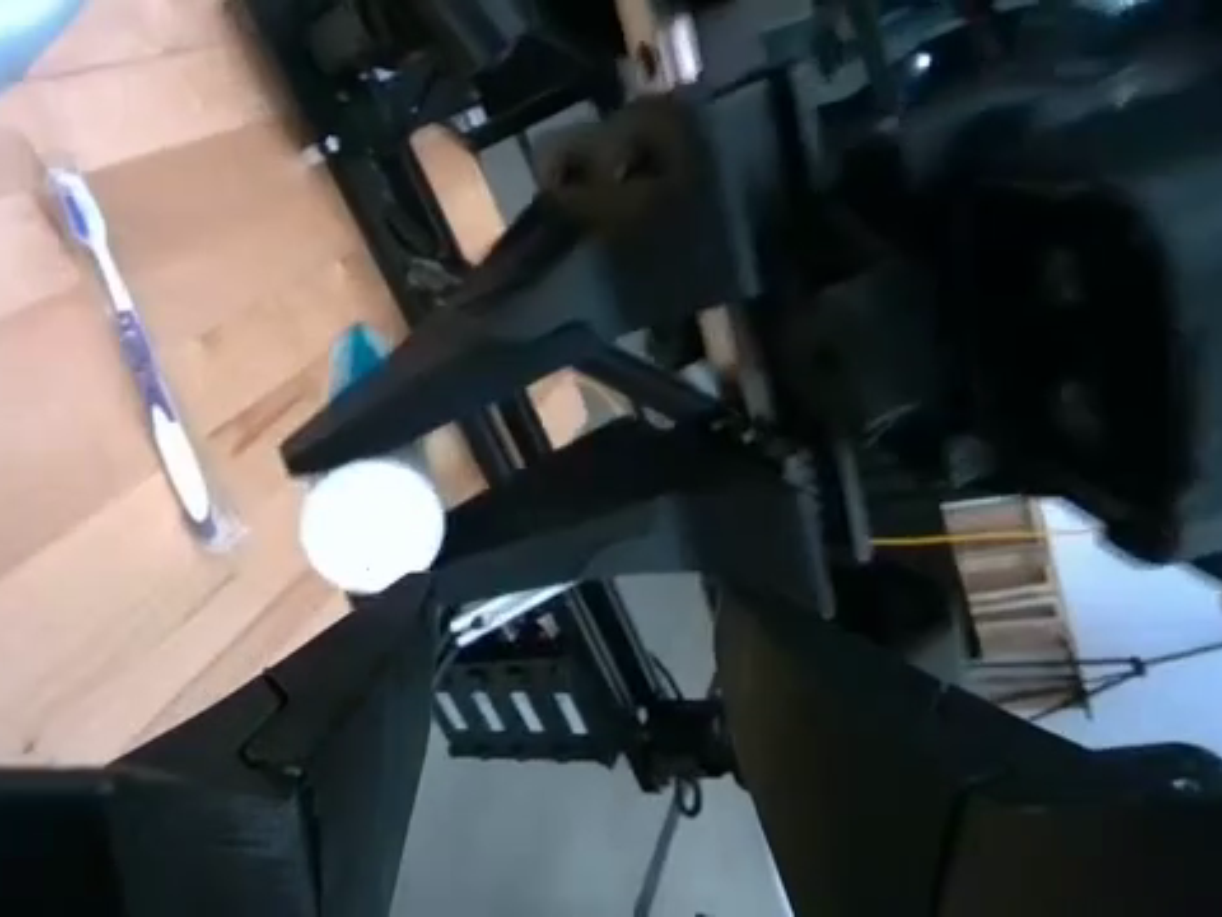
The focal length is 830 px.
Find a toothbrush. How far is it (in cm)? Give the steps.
Pixel: (212, 520)
Endpoints: (56, 169), (223, 546)
Apparent span = √((223 − 56)² + (546 − 169)²) = 412 px
Actual span ≈ 19.9 cm
Distance from the camera = focal length × actual span ÷ apparent span = 830 × 19.9 ÷ 412 = 40.1 cm
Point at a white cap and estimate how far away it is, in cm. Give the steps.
Pixel: (370, 513)
Endpoints: (306, 554), (435, 493)
Apparent span = √((435 − 306)² + (554 − 493)²) = 143 px
Actual span ≈ 2.2 cm
Distance from the camera = focal length × actual span ÷ apparent span = 830 × 2.2 ÷ 143 = 12.8 cm
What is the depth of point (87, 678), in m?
0.366
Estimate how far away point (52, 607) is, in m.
0.358
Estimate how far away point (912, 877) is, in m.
0.064
